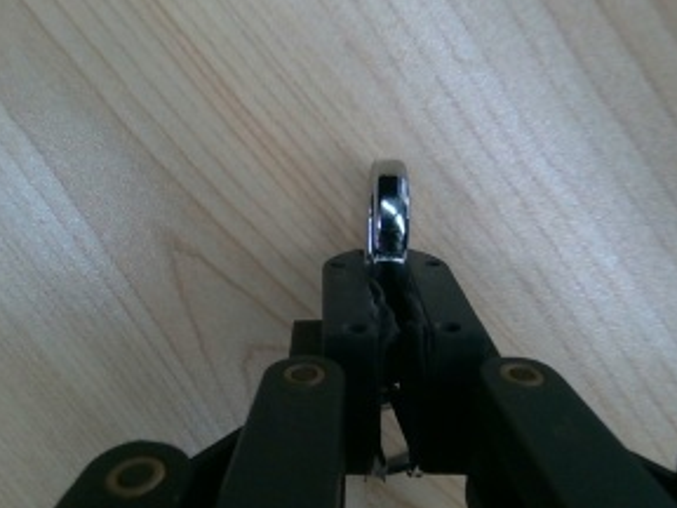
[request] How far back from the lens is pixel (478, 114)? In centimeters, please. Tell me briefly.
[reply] It's about 10.8 centimeters away.
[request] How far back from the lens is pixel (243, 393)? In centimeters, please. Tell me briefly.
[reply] It's about 11.6 centimeters away.
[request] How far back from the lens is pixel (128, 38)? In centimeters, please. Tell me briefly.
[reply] It's about 10.7 centimeters away.
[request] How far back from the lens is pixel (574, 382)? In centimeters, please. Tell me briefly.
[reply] It's about 11.4 centimeters away.
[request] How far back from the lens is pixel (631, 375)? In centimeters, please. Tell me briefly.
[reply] It's about 11.4 centimeters away.
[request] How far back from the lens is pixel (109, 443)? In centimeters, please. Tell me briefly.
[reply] It's about 11.7 centimeters away.
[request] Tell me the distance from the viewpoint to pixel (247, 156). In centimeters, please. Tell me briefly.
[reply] I'd estimate 11.0 centimeters.
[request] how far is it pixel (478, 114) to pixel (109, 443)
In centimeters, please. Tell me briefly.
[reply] They're about 11.1 centimeters apart.
